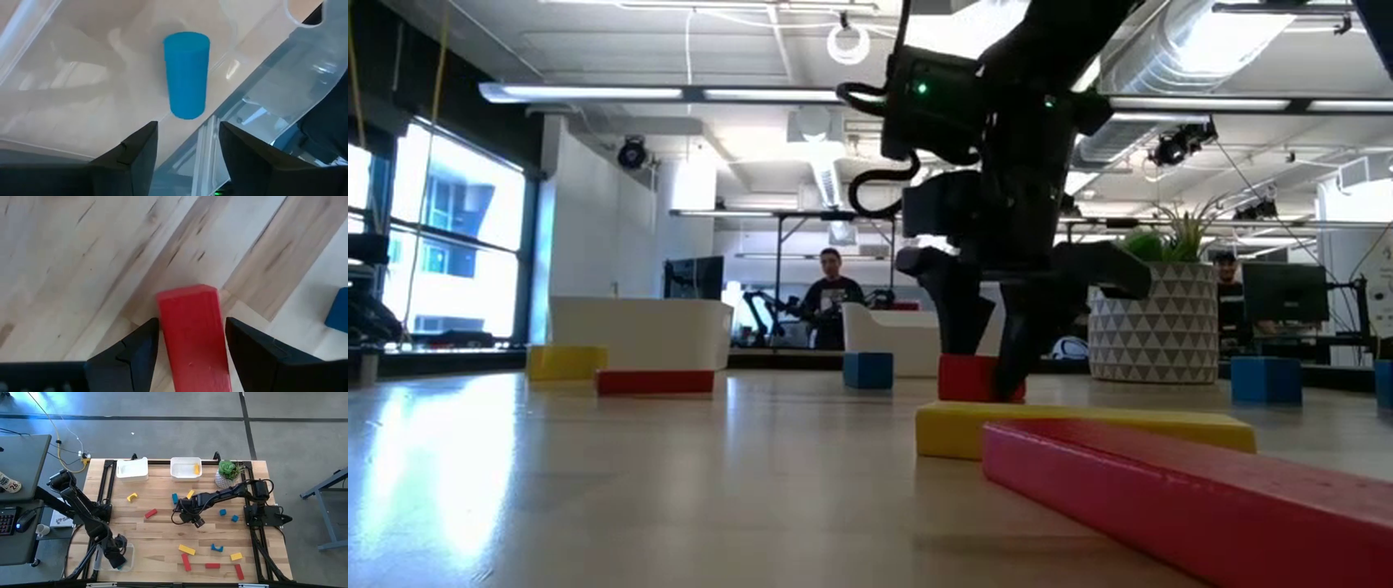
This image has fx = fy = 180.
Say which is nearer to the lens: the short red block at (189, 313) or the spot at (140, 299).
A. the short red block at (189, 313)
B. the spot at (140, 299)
A. the short red block at (189, 313)
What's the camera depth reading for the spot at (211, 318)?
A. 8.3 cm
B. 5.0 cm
A. 8.3 cm
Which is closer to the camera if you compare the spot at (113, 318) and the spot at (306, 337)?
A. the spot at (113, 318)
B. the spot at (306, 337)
A. the spot at (113, 318)
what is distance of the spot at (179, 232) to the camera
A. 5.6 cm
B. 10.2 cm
B. 10.2 cm
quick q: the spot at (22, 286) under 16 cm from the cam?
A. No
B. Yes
B. Yes
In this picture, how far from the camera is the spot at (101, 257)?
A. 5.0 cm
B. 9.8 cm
B. 9.8 cm
